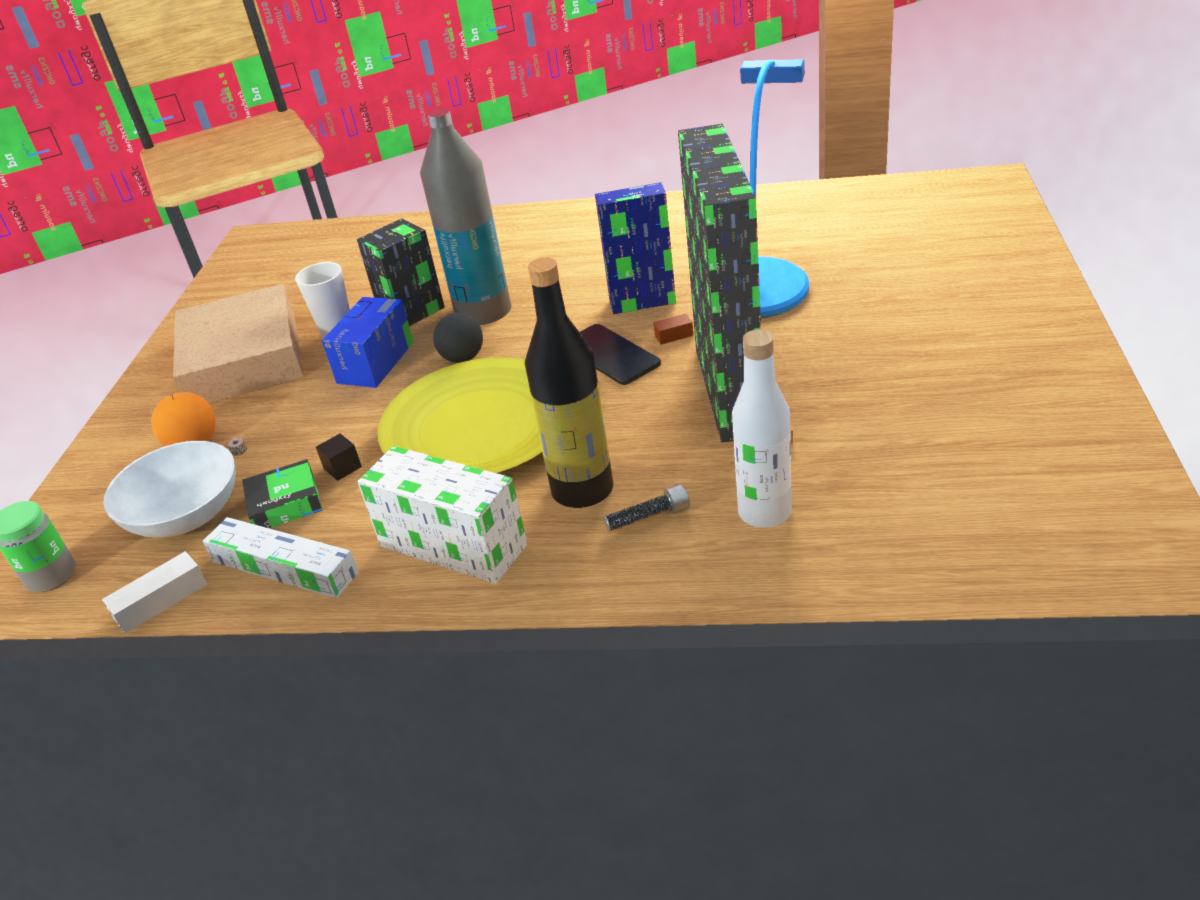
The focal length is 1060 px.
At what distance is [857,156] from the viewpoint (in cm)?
221.9

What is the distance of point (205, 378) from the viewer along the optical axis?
1497mm

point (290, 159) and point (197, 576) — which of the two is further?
point (290, 159)

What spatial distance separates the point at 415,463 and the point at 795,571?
431 mm

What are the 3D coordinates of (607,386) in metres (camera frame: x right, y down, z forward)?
(0.010, -0.085, 1.430)

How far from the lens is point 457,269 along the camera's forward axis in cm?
153.9

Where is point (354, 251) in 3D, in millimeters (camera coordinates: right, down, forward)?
(-424, -343, 1839)

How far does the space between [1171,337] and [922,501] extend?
5.321 feet

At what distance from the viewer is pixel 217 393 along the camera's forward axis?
151.6 cm

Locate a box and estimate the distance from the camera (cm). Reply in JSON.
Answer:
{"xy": [402, 268], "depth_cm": 156.6}

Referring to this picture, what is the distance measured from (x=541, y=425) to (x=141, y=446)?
2.050 feet

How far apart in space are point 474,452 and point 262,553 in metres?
0.289

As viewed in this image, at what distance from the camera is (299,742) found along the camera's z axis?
824 millimetres

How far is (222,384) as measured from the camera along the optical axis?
1.510m

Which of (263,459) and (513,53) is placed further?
(513,53)

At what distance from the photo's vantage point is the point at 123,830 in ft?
3.055

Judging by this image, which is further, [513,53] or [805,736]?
[513,53]

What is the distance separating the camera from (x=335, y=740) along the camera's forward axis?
818 mm
